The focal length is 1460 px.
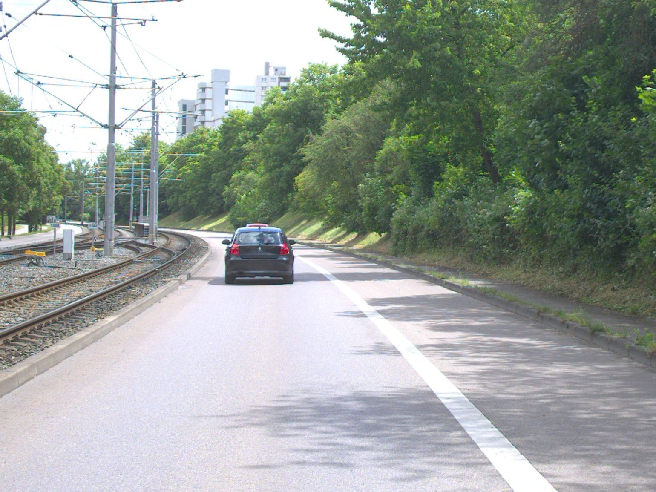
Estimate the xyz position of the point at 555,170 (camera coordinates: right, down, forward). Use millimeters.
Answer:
(4698, -1552, 30058)

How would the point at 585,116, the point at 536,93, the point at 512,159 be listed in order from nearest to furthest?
the point at 585,116, the point at 536,93, the point at 512,159

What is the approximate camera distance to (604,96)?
27.4 metres

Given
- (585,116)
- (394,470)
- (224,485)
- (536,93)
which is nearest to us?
(224,485)

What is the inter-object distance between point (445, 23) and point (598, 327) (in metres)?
23.7

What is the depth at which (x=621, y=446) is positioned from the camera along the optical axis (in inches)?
404

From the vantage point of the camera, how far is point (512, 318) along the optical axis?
2382 centimetres

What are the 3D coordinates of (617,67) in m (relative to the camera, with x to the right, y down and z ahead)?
(5.17, -3.17, 25.99)

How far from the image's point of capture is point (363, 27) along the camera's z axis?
41542 millimetres

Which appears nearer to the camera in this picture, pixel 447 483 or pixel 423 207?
pixel 447 483

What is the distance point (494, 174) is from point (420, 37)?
24.9 ft

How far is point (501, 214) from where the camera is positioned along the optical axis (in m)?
37.3

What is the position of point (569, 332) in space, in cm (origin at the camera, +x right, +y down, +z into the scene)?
(347, 123, 2091)

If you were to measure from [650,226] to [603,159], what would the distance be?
3154 mm

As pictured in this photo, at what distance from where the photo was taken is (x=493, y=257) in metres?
40.8

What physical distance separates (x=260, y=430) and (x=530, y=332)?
34.9 feet

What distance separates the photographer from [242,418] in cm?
1154

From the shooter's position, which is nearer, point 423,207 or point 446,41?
point 446,41

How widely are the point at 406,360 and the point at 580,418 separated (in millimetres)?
4795

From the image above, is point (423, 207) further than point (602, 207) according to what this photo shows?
Yes

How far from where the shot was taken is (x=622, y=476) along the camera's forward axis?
9.04 metres

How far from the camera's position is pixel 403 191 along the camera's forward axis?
66353 mm

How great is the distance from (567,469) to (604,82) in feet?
61.4
